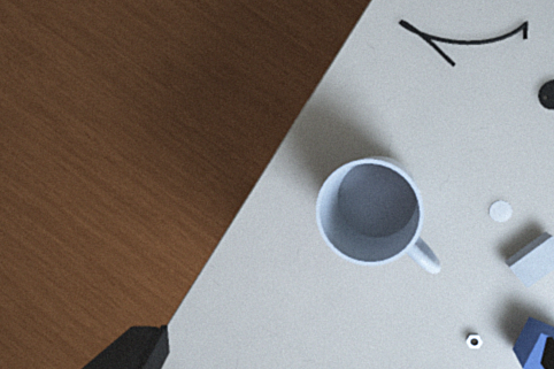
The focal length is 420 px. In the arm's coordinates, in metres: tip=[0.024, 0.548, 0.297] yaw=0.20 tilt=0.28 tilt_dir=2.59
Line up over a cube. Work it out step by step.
Cube: at (535, 344)
Spot straight below the gripper: (395, 186)
Offset right in the image ≈ 0.129 m
Offset up in the image ≈ -0.127 m
Image right, in the arm's axes = (cos(yaw), sin(yaw)) = (cos(0.20), sin(0.20)) = (0.980, 0.199)
Image up, in the arm's axes = (-sin(yaw), cos(yaw)) = (-0.199, 0.980)
Move = offset right × image right + offset up × image up = 0.129 × (0.980, 0.199) + (-0.127) × (-0.199, 0.980) = (0.152, -0.099) m
Target = tip + move = (0.024, 0.548) + (0.152, -0.099) = (0.176, 0.449) m
Length of the move = √(0.152² + (-0.099)²) = 0.181 m
Lined up before moving (within 0.02 m)? 0.181 ≥ 0.02, so no
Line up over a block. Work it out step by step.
Block: at (537, 259)
Spot straight below the gripper: (395, 186)
Offset right in the image ≈ 0.129 m
Offset up in the image ≈ -0.056 m
Image right, in the arm's axes = (cos(yaw), sin(yaw)) = (cos(0.20), sin(0.20)) = (0.980, 0.199)
Image up, in the arm's axes = (-sin(yaw), cos(yaw)) = (-0.199, 0.980)
Move = offset right × image right + offset up × image up = 0.129 × (0.980, 0.199) + (-0.056) × (-0.199, 0.980) = (0.138, -0.029) m
Target = tip + move = (0.024, 0.548) + (0.138, -0.029) = (0.162, 0.519) m
Length of the move = √(0.138² + (-0.029)²) = 0.141 m
Lined up before moving (within 0.02 m)? 0.141 ≥ 0.02, so no
